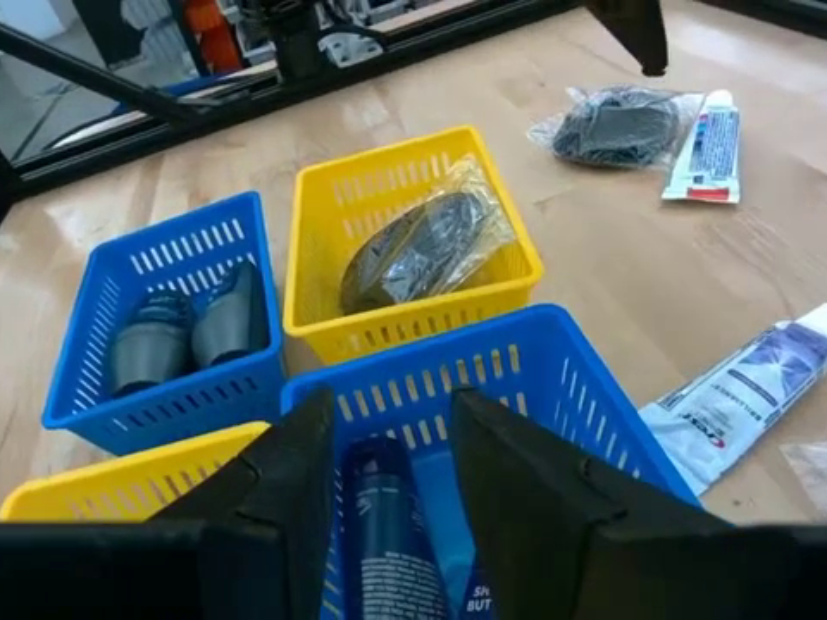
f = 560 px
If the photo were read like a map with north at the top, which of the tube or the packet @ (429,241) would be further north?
the packet
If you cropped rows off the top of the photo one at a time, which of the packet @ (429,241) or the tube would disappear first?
the packet
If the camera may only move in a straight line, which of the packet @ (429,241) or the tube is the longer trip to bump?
the packet
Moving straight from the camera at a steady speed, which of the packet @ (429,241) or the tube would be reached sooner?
the tube
